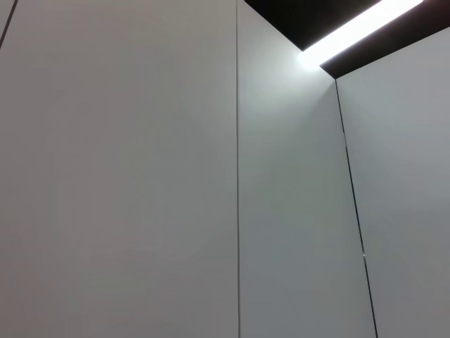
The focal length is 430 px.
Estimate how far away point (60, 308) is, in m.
0.453
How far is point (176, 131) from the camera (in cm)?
66.2
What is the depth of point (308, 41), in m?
3.121
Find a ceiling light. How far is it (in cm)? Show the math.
Position in the image: (358, 28)
Opposite edges: (356, 16), (367, 35)
Span in pixels = √((367 − 356)² + (35 − 16)²) = 22 px
Actual span ≈ 14.2 cm
Depth = focal length × actual span / span in pixels = 430 × 14.2 / 22 = 277.5 cm
